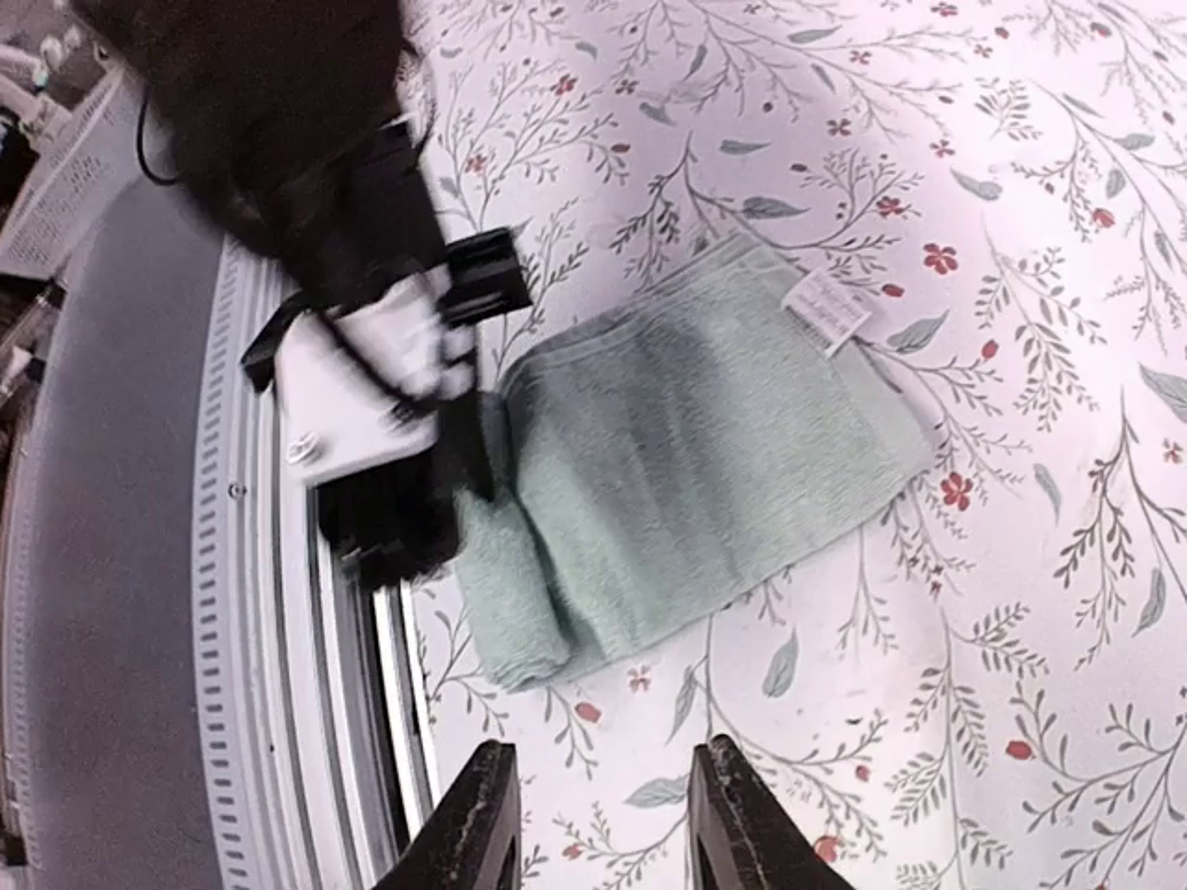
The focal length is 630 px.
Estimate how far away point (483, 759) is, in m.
0.085
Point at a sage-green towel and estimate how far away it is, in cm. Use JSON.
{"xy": [681, 445], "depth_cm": 25.6}
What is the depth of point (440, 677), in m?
0.263
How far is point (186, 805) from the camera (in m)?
0.289
